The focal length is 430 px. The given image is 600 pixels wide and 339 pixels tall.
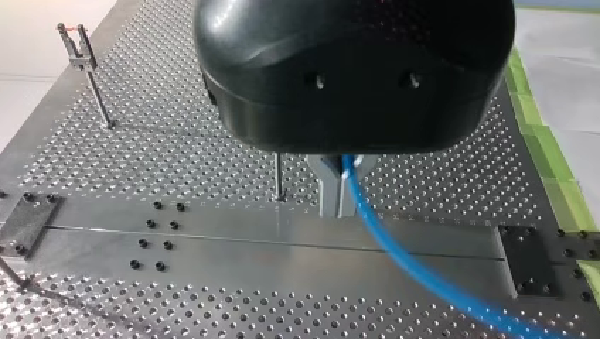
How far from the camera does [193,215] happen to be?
0.57 meters

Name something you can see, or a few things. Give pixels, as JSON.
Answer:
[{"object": "blue cable", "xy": [396, 249]}]

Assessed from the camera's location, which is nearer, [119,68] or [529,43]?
[119,68]

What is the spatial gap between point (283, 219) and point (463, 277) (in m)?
0.23

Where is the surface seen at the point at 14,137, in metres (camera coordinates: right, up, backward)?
(-0.438, 0.068, -0.651)

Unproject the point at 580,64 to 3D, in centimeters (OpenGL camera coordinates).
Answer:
(54.2, 23.3, -84.5)

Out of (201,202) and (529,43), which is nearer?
(201,202)

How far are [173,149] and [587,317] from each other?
1.897ft

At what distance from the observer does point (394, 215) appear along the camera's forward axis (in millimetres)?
575

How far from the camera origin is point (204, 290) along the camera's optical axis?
498 mm

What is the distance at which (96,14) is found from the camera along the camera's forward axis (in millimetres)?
925

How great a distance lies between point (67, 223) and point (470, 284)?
505mm

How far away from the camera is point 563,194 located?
2.012 feet

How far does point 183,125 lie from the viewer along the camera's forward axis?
0.68 m

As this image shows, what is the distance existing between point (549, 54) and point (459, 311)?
2.093 ft

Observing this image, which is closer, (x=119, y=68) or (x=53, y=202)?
(x=53, y=202)

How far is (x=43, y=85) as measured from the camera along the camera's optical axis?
0.77 meters

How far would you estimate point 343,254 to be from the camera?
533mm
